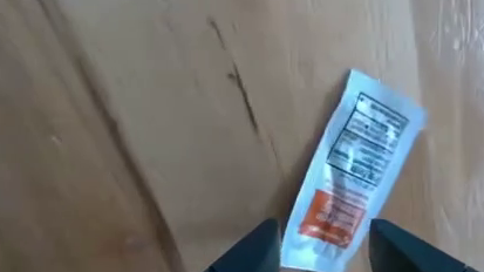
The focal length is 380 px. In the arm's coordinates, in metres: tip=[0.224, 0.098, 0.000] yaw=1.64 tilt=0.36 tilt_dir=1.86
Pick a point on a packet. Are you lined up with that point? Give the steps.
Packet: at (352, 174)
Spot straight below the gripper: (312, 217)
Gap right in the image: about 0.014 m
Gap up in the image: about 0.012 m
Image right, in the arm's axes = (cos(yaw), sin(yaw)) = (cos(1.64), sin(1.64)) = (-0.069, 0.998)
Image up, in the arm's axes = (-sin(yaw), cos(yaw)) = (-0.998, -0.069)
Move = gap right * image right + gap up * image up = 0.014 * (-0.069, 0.998) + 0.012 * (-0.998, -0.069) = (-0.013, 0.013) m
New position = tip + move = (0.224, 0.098) + (-0.013, 0.013) = (0.211, 0.111) m
Distance to move = sqrt((-0.013)^2 + 0.013^2) = 0.018 m
Lined up (within 0.02 m)? 0.018 < 0.02, so yes
